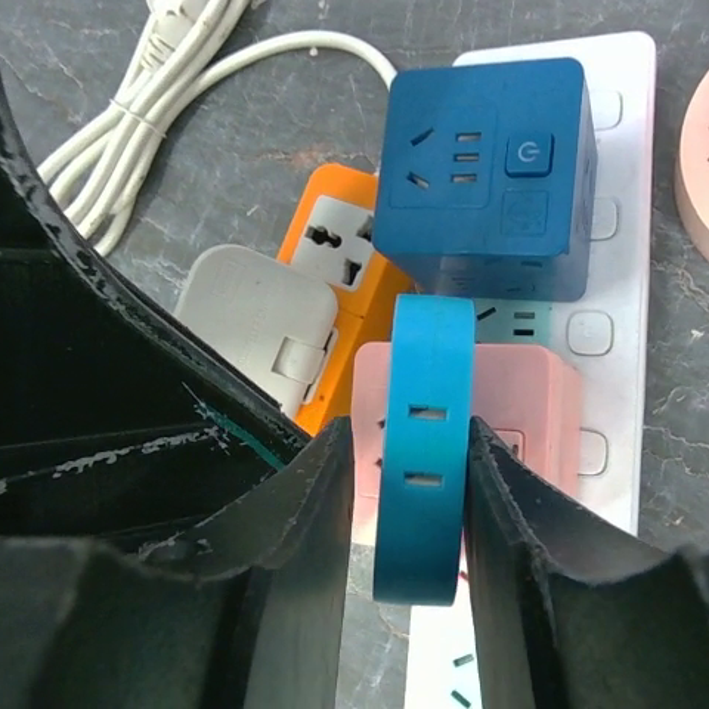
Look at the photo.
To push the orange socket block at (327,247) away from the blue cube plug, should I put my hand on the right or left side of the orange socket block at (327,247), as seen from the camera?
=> Right
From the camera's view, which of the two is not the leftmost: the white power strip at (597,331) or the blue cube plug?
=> The white power strip
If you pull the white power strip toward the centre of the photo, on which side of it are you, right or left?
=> Left
